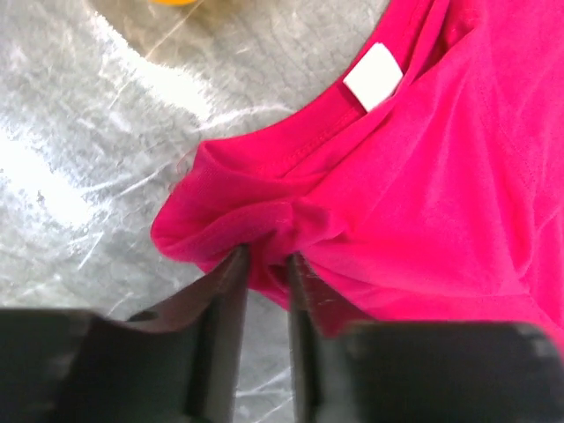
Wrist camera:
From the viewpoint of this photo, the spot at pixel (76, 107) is 0.139m away.
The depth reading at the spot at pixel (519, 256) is 0.207m.
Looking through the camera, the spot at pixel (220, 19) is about 0.149m away.
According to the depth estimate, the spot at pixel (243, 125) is 0.162m from the camera.
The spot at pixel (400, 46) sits 0.171m from the camera.
